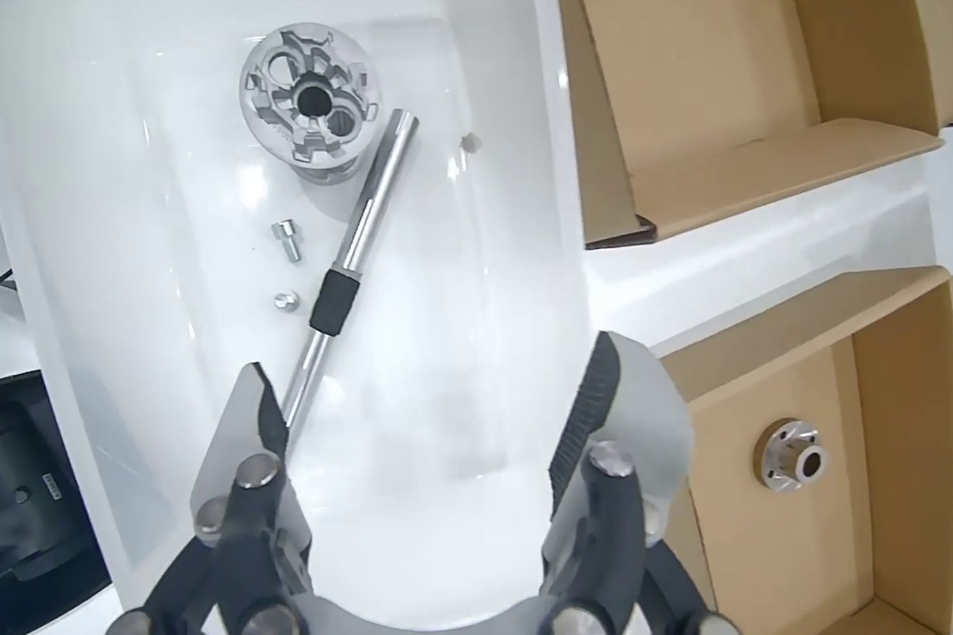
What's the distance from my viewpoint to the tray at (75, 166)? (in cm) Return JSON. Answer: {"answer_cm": 20.7}
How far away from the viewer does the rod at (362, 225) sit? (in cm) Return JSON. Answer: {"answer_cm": 23.7}
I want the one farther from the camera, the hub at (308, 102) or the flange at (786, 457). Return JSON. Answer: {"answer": "flange"}
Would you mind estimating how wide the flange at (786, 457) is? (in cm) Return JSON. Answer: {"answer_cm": 5.3}
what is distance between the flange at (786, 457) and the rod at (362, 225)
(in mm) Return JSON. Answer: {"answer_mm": 343}
